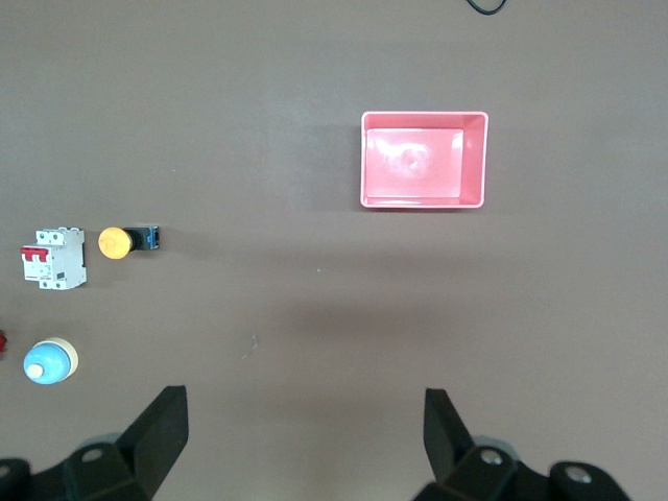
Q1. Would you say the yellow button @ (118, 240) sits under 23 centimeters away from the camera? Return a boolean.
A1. False

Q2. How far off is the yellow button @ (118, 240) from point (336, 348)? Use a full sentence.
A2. The actual distance between point (336, 348) and the yellow button @ (118, 240) is close to 31.8 centimeters.

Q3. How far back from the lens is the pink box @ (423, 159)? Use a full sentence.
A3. The scene depth at the pink box @ (423, 159) is 53.2 centimeters.

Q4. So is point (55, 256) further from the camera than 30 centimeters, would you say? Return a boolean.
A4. True

